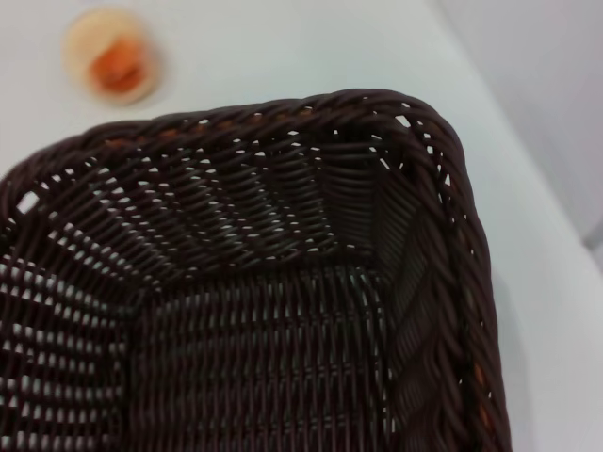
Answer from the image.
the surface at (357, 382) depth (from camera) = 0.32 m
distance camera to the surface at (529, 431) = 0.31 m
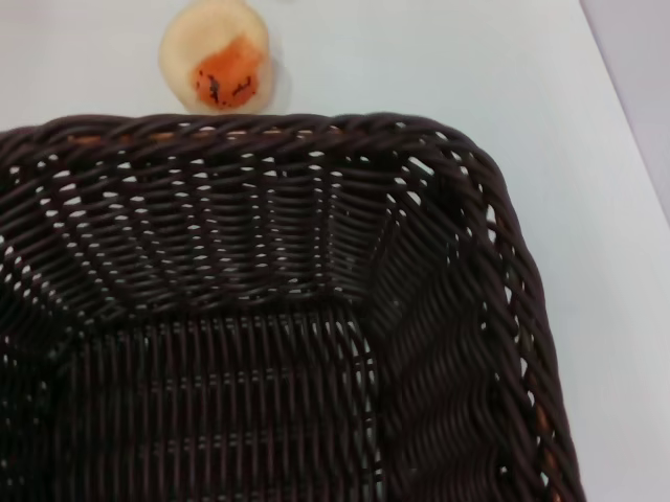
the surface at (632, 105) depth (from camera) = 0.38 m
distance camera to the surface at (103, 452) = 0.29 m
